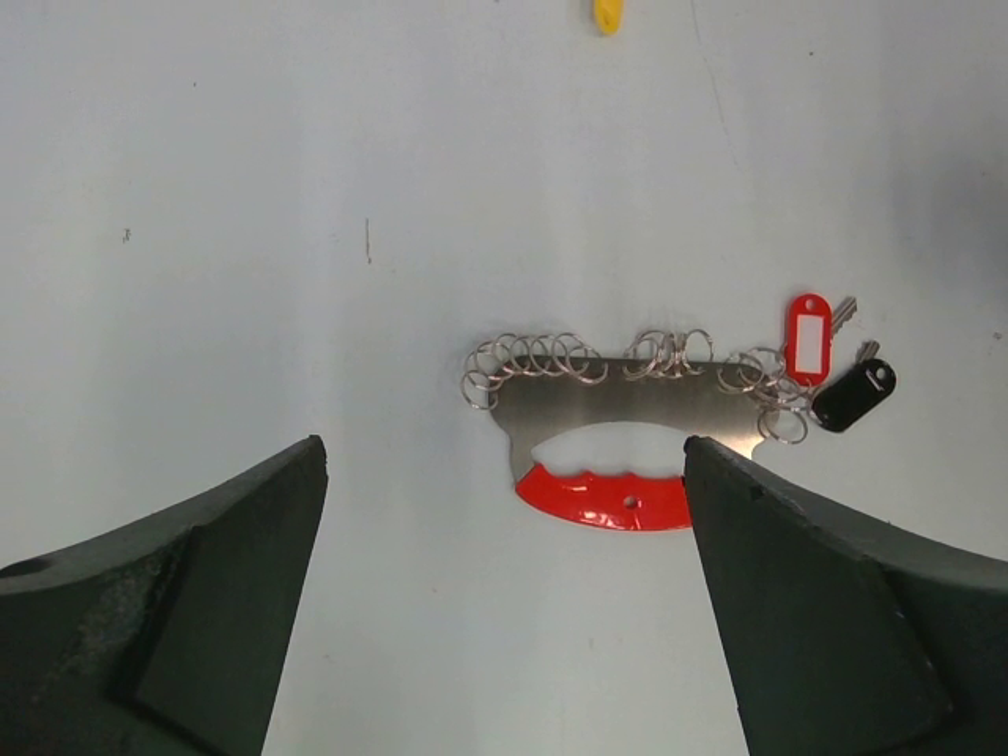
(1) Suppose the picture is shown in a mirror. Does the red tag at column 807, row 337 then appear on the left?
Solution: Yes
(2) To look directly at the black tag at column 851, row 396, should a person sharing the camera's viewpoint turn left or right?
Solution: Right
